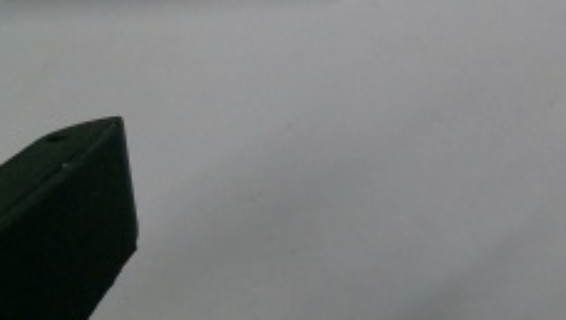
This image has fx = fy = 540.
Find the distance between pixel 294,147 and the camera. I need it in inches.
7.5
Find the distance between pixel 165,167 and the camera. I need it in inches.
7.7
Find the distance between pixel 495,80 and the camera. I need it in inches.
7.3
